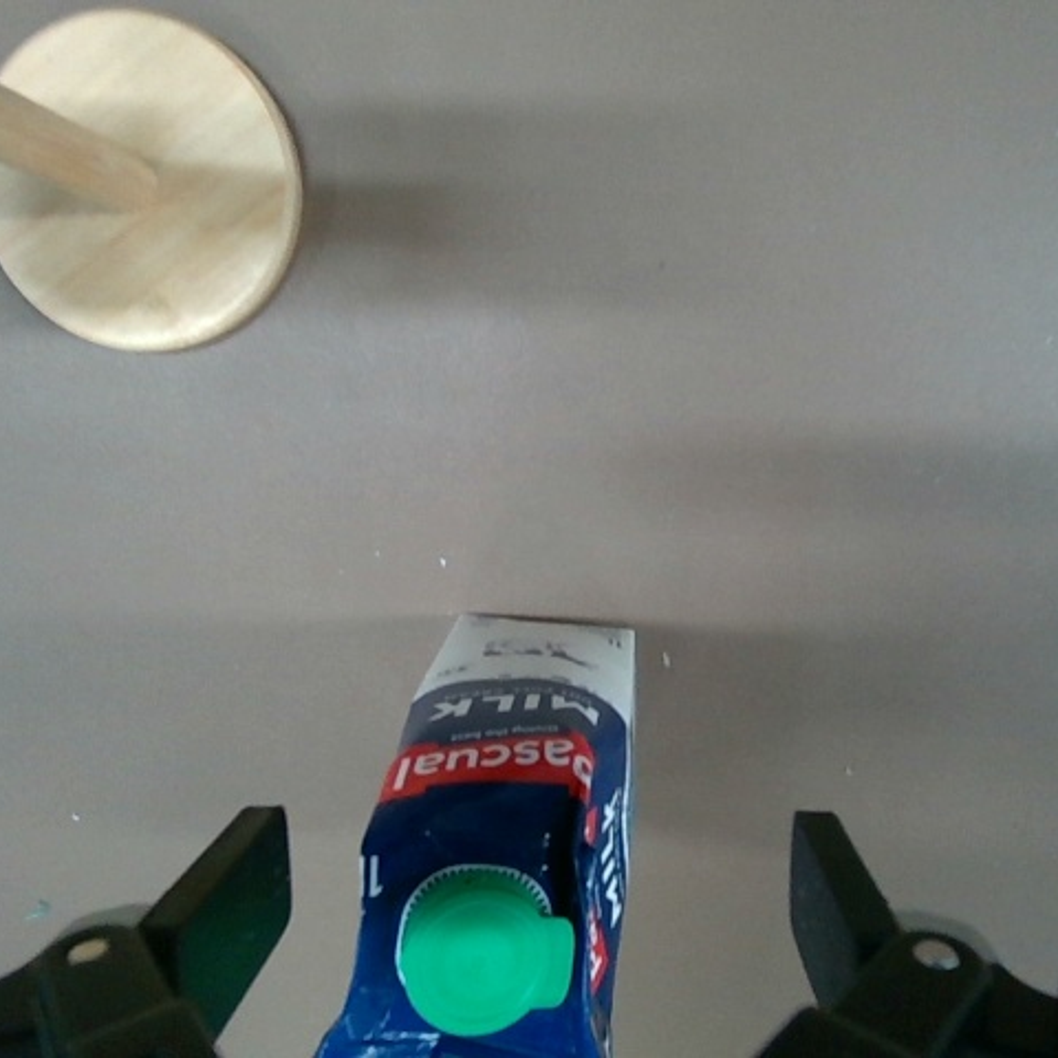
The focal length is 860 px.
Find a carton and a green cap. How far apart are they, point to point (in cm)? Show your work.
Carton: at (497, 880), depth ≈ 17.4 cm
Green cap: at (470, 964), depth ≈ 17.0 cm
Gap across the image ≈ 1.7 cm
Depth gap = 17.4 - 17.0 = 0.4 cm
Distance = sqrt(gap across the image^2 + depth gap^2) = sqrt(1.7^2 + 0.4^2) = 1.7 cm
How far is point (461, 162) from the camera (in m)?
0.332
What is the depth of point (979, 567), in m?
0.356
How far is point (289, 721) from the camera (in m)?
0.372
